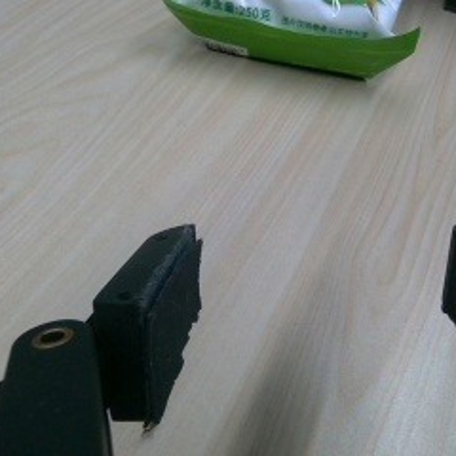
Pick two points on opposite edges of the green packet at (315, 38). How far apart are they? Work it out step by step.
Physical size ~ 11.7 cm
Opposite edges: (204, 38), (417, 38)
Apparent size = 417 - 204 = 213 px
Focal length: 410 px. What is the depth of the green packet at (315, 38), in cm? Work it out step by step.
Depth = focal length * physical size / apparent size = 410 * 11.7 / 213 = 22.5 cm
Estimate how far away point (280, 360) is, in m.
0.149
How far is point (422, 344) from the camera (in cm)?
16.1
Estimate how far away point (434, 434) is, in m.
0.143
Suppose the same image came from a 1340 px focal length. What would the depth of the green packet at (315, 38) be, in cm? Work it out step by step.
Depth = focal length * physical size / apparent size = 1340 * 11.7 / 213 = 73.6 cm
